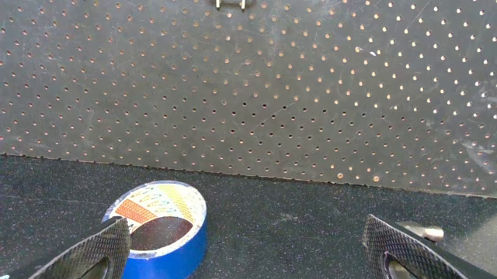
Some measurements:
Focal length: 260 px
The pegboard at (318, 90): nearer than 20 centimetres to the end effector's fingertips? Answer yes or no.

No.

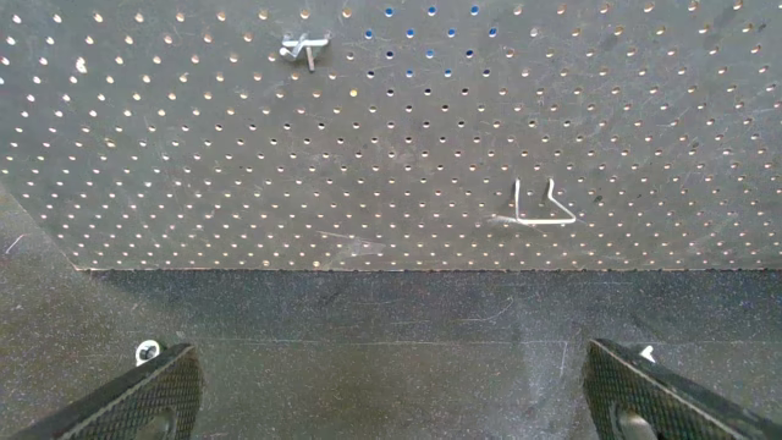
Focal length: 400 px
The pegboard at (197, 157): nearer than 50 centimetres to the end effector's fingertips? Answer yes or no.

Yes.

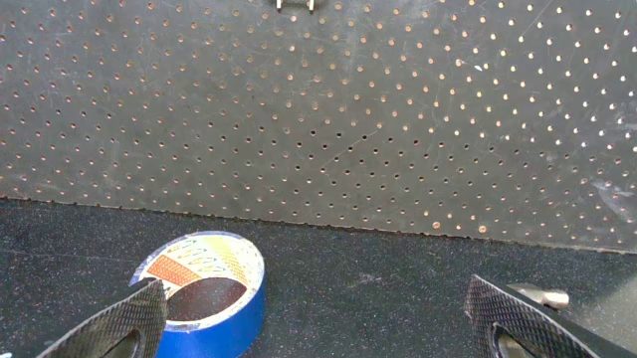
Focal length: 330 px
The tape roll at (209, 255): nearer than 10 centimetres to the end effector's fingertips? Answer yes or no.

No.

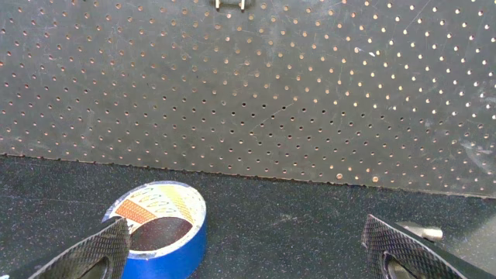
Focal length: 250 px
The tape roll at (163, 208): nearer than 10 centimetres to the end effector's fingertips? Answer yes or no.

No.

